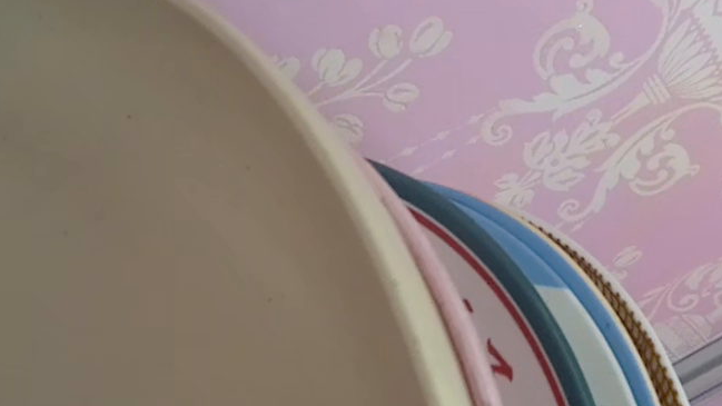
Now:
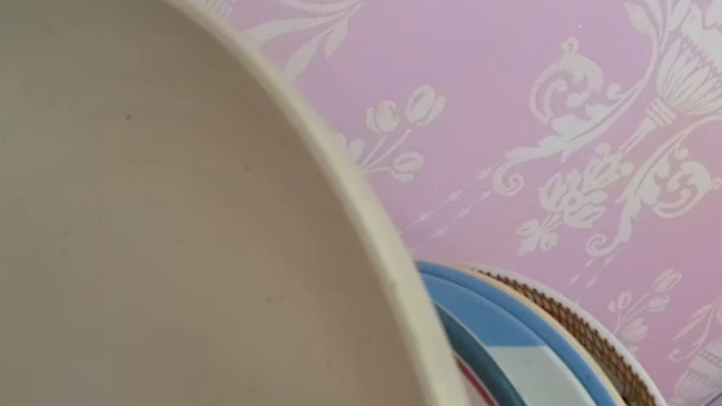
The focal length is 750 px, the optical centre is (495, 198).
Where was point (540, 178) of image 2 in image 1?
[528, 133]
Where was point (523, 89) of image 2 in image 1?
[530, 40]
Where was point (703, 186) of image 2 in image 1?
[681, 170]
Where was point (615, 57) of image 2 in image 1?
[625, 25]
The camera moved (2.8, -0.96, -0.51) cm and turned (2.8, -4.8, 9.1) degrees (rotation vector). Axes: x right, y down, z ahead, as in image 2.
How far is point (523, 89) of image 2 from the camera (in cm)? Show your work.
Match in image 1: (530, 40)
Lens distortion: small, but non-square pixels can throw off triangulation
Depth by eye ~ 43.7 cm
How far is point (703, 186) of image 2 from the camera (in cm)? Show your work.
Match in image 1: (681, 170)
Lens distortion: small
Corrected for the turn = (681, 170) rotated by (-2.8, 4.8, -9.1) degrees = (745, 172)
Parallax in x = 745 - 703 = 42 px
Pixels from centre = 745 - 495 = 250 px
Depth = (focal length * move right - pixels from centre * move ahead) / parallax = (750 * 2.8 - 250 * (-0.51)) / 42 = (2100 - (-127.5)) / 42 = 2227.5 / 42 = 53.0 cm
